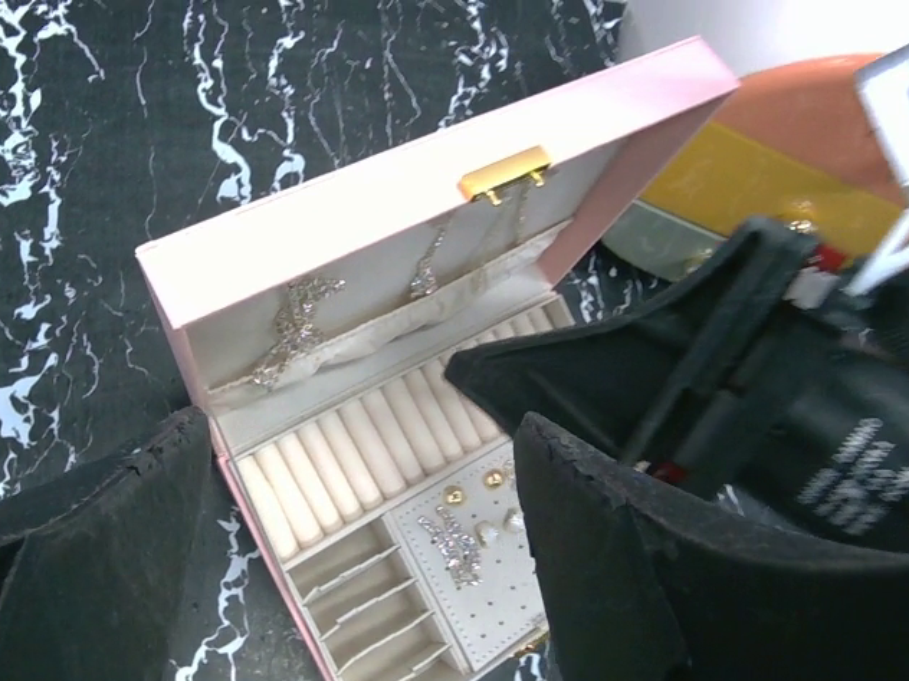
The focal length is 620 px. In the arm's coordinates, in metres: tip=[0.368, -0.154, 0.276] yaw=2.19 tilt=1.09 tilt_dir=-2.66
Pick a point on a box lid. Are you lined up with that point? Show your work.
Box lid: pixel (268, 250)
Spot straight below the gripper: (271, 453)
Offset right in the picture ≈ -0.020 m
Offset up in the picture ≈ 0.051 m
Picture right, in the arm's axes = (cos(yaw), sin(yaw)) = (cos(2.19), sin(2.19)) = (-0.580, 0.814)
Picture up, in the arm's axes = (-sin(yaw), cos(yaw)) = (-0.814, -0.580)
Move = offset right * picture right + offset up * picture up = -0.020 * (-0.580, 0.814) + 0.051 * (-0.814, -0.580) = (-0.030, -0.046) m
New position = tip + move = (0.368, -0.154) + (-0.030, -0.046) = (0.338, -0.200) m
Distance to move = sqrt((-0.030)^2 + (-0.046)^2) = 0.055 m
Lined up (within 0.02 m)? 0.055 >= 0.02, so no
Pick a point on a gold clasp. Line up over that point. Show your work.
Gold clasp: pixel (527, 164)
Spot straight below the gripper: (271, 453)
Offset right in the picture ≈ 0.060 m
Offset up in the picture ≈ 0.085 m
Picture right, in the arm's axes = (cos(yaw), sin(yaw)) = (cos(2.19), sin(2.19)) = (-0.580, 0.814)
Picture up, in the arm's axes = (-sin(yaw), cos(yaw)) = (-0.814, -0.580)
Move = offset right * picture right + offset up * picture up = 0.060 * (-0.580, 0.814) + 0.085 * (-0.814, -0.580) = (-0.104, 0.000) m
New position = tip + move = (0.368, -0.154) + (-0.104, 0.000) = (0.264, -0.154) m
Distance to move = sqrt((-0.104)^2 + 0.000^2) = 0.104 m
Already lined up (within 0.02 m)? 0.104 >= 0.02, so no
